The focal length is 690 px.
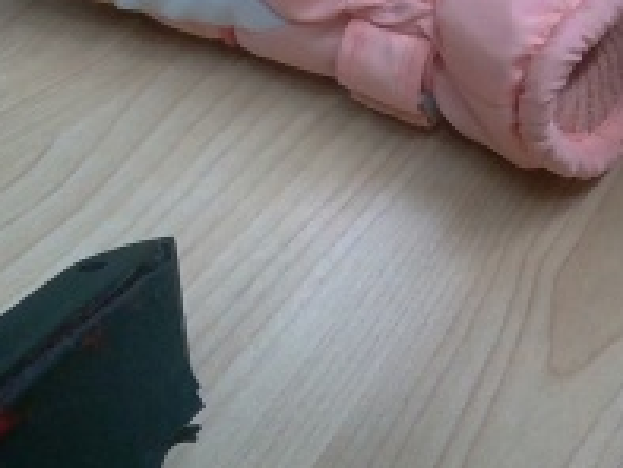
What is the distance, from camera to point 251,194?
158mm

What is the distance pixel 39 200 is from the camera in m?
0.164

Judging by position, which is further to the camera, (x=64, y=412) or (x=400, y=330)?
(x=400, y=330)

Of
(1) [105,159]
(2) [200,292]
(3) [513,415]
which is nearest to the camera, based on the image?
(3) [513,415]

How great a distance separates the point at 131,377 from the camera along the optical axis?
0.265ft

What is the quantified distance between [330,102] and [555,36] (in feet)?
0.214

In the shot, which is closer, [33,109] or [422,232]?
[422,232]

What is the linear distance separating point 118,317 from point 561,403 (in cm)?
7.8

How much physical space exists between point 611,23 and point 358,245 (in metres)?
0.068

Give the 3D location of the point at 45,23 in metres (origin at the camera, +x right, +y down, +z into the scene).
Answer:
(-0.072, -0.058, 0.208)

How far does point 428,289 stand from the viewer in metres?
0.136

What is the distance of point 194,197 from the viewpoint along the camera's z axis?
6.26 inches

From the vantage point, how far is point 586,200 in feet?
0.478

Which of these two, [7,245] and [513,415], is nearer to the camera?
[513,415]

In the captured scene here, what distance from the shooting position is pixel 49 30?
20.6 centimetres

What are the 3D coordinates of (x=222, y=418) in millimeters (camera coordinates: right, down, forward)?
(-15, 32, 125)

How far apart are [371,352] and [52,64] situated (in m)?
0.122

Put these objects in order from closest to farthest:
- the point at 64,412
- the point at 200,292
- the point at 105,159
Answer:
the point at 64,412
the point at 200,292
the point at 105,159

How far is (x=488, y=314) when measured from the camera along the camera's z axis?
0.428 ft

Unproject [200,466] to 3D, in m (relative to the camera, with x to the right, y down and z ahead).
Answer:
(-0.018, 0.039, 0.120)

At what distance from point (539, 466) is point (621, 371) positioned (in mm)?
25

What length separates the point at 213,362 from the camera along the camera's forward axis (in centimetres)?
13.2
